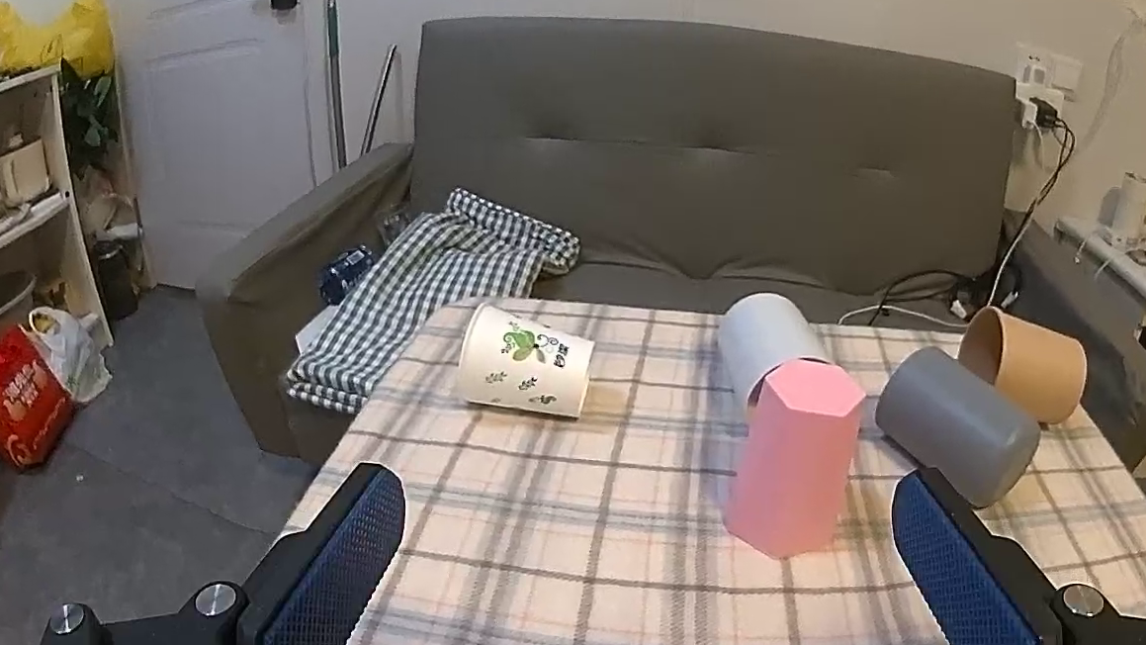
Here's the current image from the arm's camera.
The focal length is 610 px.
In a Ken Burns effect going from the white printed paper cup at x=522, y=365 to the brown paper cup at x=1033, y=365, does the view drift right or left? right
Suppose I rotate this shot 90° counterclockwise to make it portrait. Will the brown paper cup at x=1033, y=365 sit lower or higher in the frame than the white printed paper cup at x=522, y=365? higher
